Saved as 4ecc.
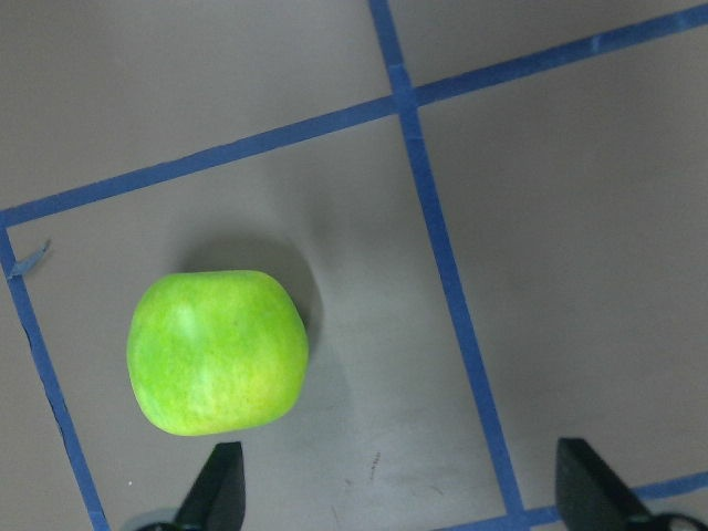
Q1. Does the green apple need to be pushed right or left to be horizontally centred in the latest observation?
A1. Right.

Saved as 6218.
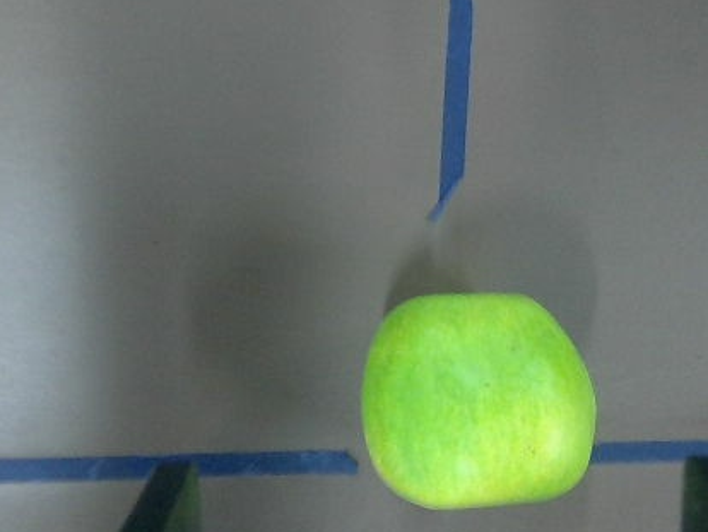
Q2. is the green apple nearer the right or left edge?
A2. Right.

